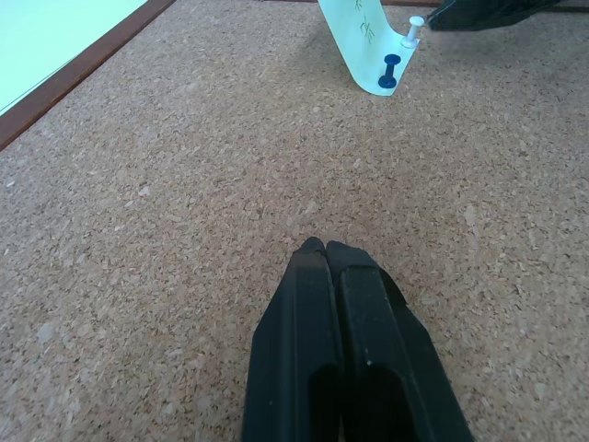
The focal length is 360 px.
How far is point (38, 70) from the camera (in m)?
0.201
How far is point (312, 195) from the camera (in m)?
0.122
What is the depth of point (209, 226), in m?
0.119
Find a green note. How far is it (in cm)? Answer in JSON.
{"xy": [364, 37], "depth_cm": 15.6}
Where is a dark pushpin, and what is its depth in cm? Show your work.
Location: (387, 82)
Endpoints: (386, 87), (392, 55)
Apparent span = √((392 − 386)² + (87 − 55)²) = 33 px
Physical span ≈ 1.3 cm
Distance from the camera = focal length × physical span / apparent span = 360 × 1.3 / 33 = 14.2 cm
